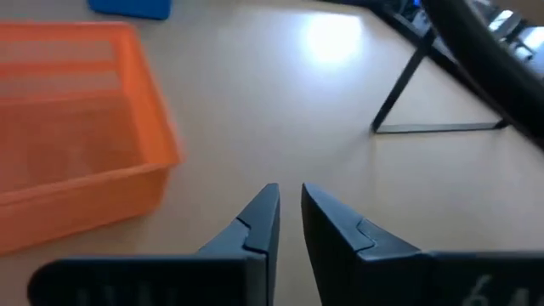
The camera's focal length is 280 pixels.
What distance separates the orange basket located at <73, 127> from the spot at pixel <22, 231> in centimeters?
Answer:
9.9cm
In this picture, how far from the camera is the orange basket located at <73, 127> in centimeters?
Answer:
20.4cm
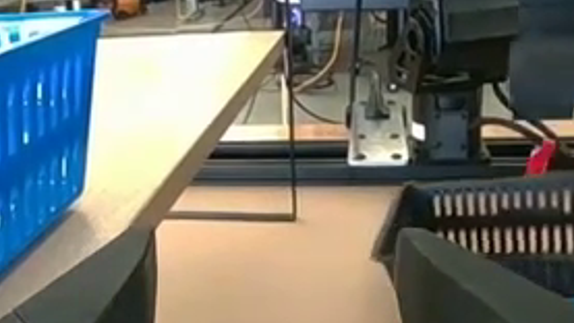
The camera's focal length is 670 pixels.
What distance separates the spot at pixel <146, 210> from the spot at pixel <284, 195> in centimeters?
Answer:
35.6cm
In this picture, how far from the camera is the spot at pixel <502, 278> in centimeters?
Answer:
8.8cm
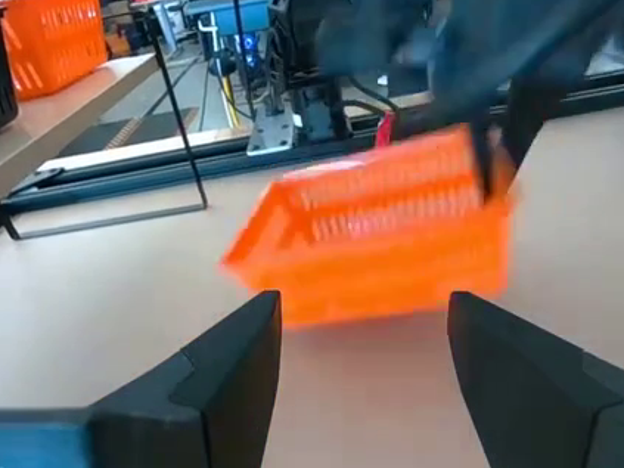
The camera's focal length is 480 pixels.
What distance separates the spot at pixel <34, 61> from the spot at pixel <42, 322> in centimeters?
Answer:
18.3cm
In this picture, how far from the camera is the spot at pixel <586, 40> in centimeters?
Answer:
16.3cm
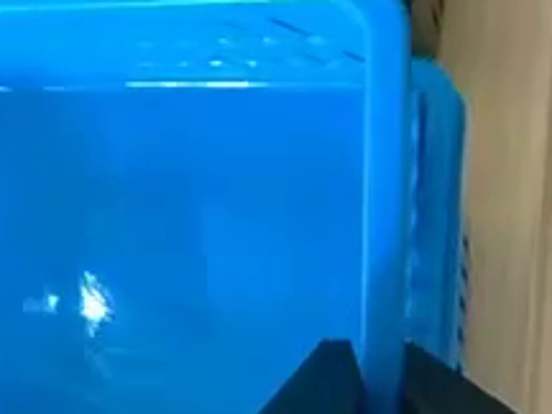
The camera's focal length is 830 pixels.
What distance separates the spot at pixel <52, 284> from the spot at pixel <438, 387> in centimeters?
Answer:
13.5cm
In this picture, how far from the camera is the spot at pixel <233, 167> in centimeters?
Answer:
18.0cm
